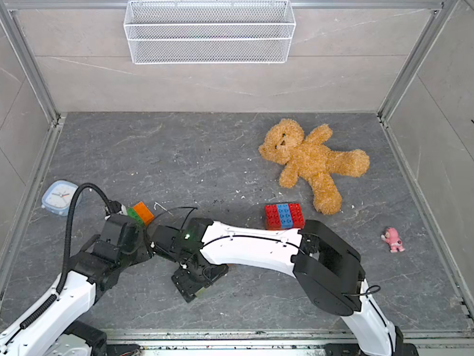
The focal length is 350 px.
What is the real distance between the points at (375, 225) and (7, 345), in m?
0.898
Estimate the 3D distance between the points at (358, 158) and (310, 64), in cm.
36.2
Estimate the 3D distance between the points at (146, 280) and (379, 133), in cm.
89.4
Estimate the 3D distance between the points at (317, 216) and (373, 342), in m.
0.386
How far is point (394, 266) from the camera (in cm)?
89.1
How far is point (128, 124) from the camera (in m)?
1.205
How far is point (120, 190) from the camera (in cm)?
103.7
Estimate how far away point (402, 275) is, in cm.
87.6
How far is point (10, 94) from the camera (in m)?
1.046
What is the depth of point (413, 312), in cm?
82.0
